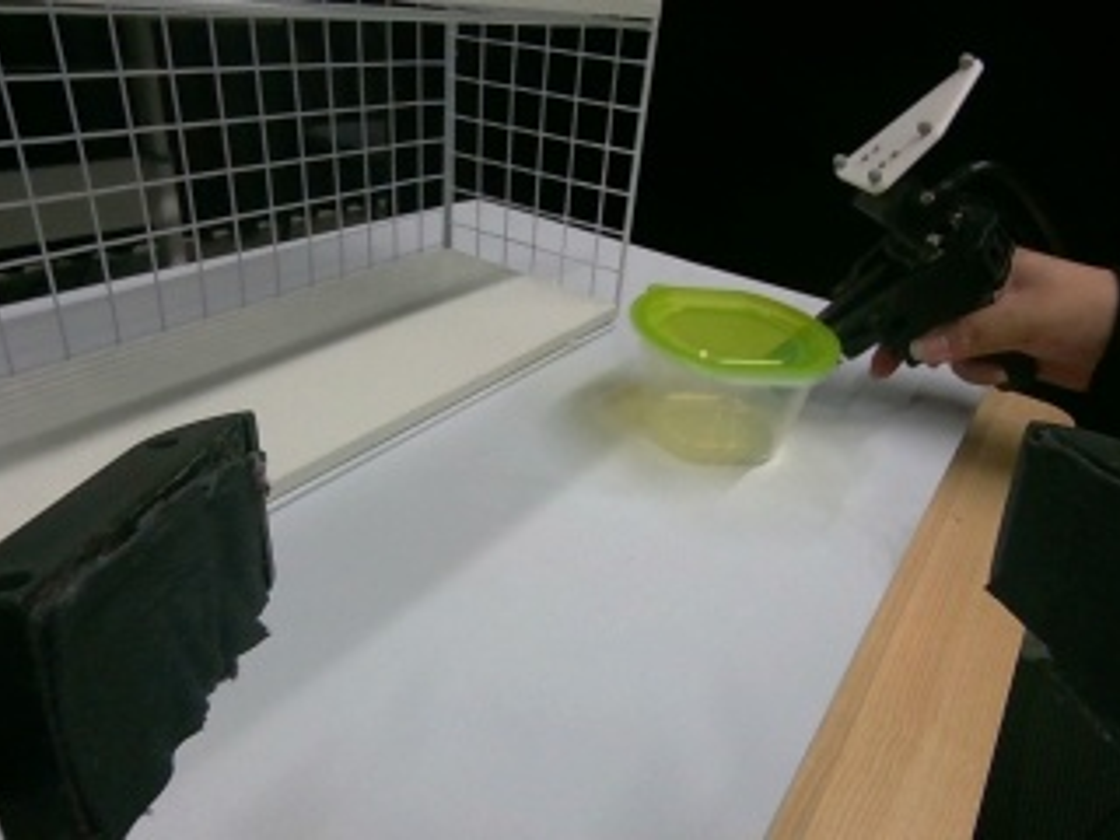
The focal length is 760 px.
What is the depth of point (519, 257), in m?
0.610
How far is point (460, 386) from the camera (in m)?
0.400
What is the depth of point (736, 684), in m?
0.263
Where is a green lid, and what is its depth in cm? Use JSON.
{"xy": [726, 330], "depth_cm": 42.4}
